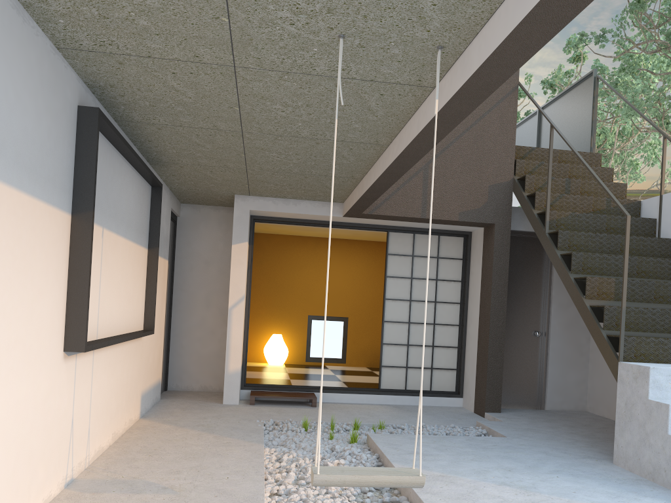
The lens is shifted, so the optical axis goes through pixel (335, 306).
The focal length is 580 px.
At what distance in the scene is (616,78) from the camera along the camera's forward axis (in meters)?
9.44

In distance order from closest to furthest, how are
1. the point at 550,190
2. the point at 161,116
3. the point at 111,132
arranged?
the point at 111,132
the point at 161,116
the point at 550,190

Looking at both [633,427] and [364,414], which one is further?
[364,414]

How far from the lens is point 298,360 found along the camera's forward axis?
9.28m

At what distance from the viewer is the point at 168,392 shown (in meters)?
6.56

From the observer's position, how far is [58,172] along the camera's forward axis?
2787mm

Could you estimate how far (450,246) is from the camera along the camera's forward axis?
680 cm

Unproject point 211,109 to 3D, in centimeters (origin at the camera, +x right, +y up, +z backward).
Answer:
(-73, 116, -340)

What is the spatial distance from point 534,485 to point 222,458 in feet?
6.61

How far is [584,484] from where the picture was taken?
3553mm

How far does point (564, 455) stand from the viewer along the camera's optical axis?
431 centimetres

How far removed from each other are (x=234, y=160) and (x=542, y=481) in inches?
126

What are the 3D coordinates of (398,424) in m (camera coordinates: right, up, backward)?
(0.60, -1.12, -5.47)

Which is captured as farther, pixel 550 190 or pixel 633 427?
pixel 550 190

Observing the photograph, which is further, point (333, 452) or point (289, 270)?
point (289, 270)

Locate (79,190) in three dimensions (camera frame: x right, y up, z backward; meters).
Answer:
(-1.33, 0.60, -3.01)

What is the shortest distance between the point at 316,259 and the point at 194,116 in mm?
5811

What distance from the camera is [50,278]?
9.04ft

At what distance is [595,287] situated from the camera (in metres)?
4.65

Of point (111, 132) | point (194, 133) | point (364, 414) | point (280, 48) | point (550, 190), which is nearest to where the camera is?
point (280, 48)

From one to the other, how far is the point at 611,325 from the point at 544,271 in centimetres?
227

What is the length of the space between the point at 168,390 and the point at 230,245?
1.83 metres

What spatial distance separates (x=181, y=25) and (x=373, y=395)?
15.9 feet
